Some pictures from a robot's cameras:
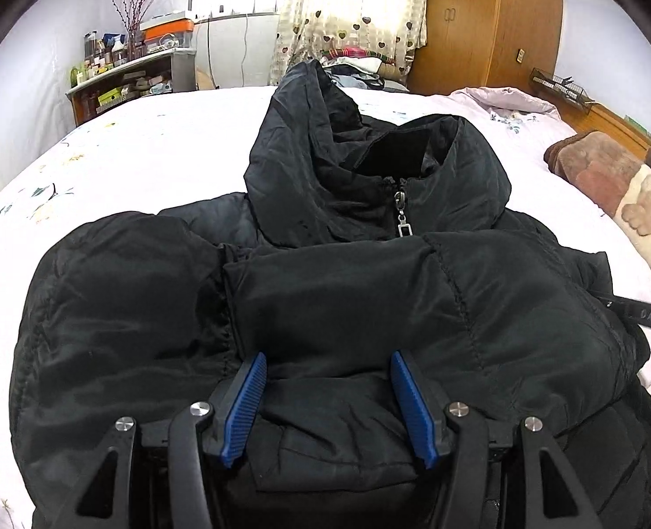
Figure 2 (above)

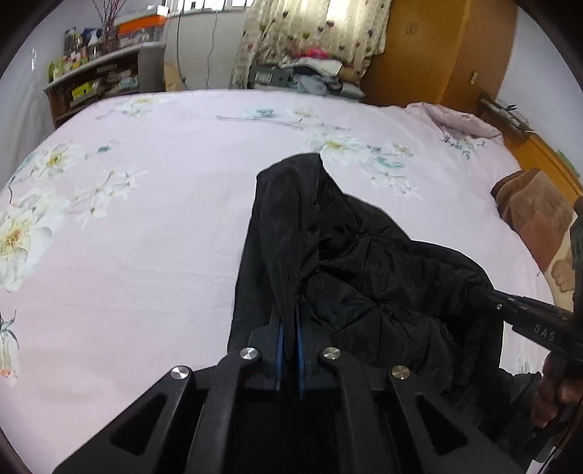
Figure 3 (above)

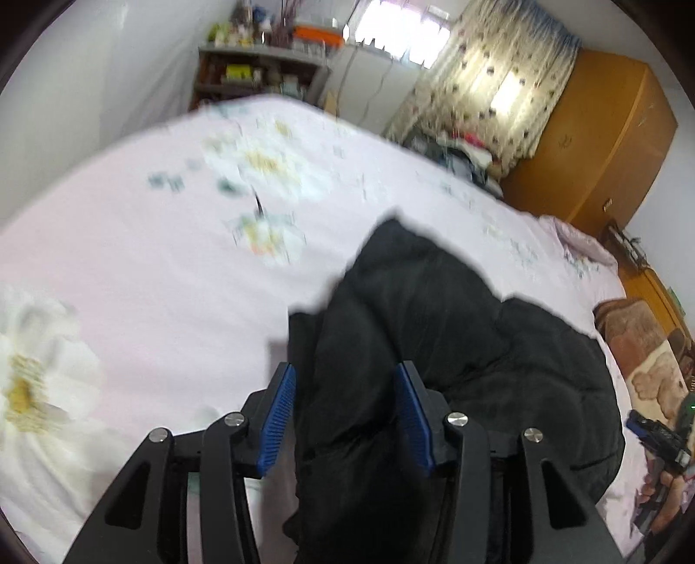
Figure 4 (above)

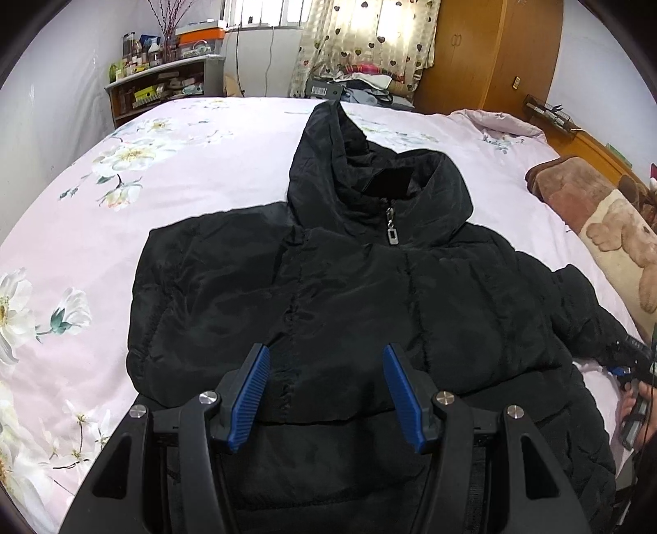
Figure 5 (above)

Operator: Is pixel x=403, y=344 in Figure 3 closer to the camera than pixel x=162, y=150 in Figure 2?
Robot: yes
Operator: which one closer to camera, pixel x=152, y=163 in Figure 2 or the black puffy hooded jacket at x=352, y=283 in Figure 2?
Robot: black puffy hooded jacket at x=352, y=283 in Figure 2
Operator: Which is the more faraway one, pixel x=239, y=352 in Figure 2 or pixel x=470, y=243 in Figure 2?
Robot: pixel x=470, y=243 in Figure 2
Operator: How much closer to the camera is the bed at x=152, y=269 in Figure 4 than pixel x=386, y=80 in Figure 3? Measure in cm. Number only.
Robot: 89.1
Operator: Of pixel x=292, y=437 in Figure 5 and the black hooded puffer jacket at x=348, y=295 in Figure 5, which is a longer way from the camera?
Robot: black hooded puffer jacket at x=348, y=295 in Figure 5
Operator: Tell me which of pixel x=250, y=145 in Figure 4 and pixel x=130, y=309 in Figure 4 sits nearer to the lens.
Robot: pixel x=130, y=309 in Figure 4
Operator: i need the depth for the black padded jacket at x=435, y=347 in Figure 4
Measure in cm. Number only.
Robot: 14.7
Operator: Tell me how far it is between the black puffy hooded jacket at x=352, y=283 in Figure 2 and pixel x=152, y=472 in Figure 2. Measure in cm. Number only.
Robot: 10.9
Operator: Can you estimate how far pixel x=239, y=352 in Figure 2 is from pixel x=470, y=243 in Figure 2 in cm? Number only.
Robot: 13.1
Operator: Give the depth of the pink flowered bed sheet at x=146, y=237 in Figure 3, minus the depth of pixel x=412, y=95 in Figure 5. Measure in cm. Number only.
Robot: -124.1
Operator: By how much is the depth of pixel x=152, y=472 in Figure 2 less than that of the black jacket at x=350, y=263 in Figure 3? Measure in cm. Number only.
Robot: 14.4
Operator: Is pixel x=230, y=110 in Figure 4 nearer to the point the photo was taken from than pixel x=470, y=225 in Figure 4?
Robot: yes
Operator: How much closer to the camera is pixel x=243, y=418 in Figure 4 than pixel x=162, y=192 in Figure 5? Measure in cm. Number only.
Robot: 22.8
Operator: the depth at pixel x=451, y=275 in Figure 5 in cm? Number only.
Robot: 22.4
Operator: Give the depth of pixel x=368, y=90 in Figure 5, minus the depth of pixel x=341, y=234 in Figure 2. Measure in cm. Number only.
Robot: 105.8
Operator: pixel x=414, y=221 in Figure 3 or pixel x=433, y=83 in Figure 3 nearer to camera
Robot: pixel x=414, y=221 in Figure 3
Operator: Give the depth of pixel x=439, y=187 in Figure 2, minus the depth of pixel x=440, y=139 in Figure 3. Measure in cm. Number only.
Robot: -48.1
